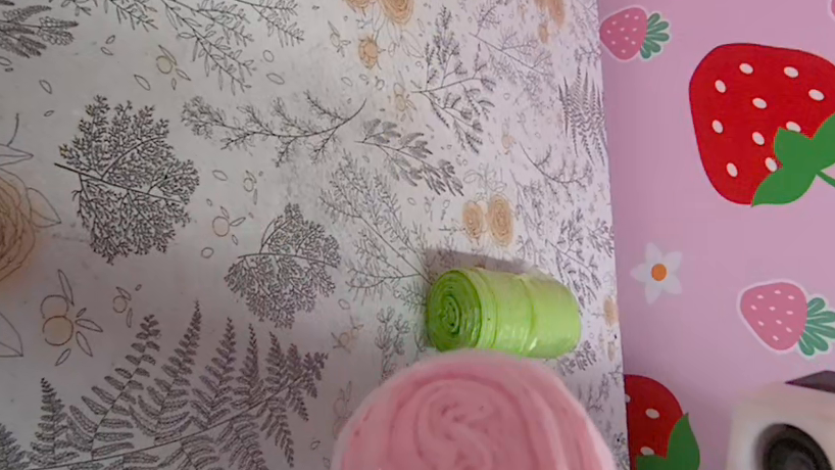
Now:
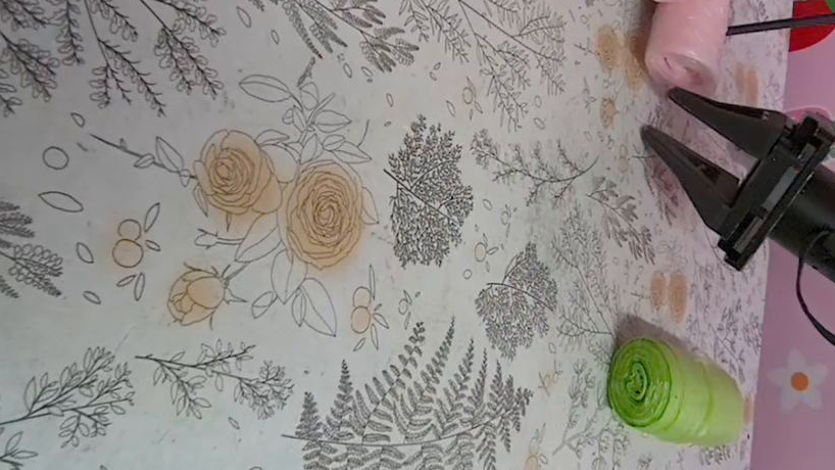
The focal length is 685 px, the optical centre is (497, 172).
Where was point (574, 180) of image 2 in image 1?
[337, 129]
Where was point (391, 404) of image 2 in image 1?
[126, 409]
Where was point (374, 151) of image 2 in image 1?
[34, 146]
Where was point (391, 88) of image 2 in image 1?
[45, 73]
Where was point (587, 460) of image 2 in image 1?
hidden
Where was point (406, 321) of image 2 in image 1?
[128, 318]
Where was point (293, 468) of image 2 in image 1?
out of view
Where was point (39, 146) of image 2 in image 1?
out of view
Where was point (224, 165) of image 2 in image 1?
out of view
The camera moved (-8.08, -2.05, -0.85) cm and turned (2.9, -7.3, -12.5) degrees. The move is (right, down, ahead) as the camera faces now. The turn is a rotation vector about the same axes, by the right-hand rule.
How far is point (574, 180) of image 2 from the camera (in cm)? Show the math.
Same point in image 1: (337, 129)
Lens distortion: small
Without the rotation = (337, 129) rotated by (-2.9, 7.3, 12.5) degrees = (435, 141)
Shift in x = 435 - 574 = -139 px
Pixels from centre = 435 - 497 = -62 px
Depth = (focal length × move right - pixels from centre × move ahead) / shift = (685 × (-8.08) - (-62) × (-0.85)) / (-139) = (-5534.8 - 52.7) / (-139) = -5587.5 / (-139) = 40.2 cm
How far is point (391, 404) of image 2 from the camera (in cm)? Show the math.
Same point in image 1: (126, 409)
Lens distortion: small, but non-square pixels can throw off triangulation
Depth ≈ 28.5 cm
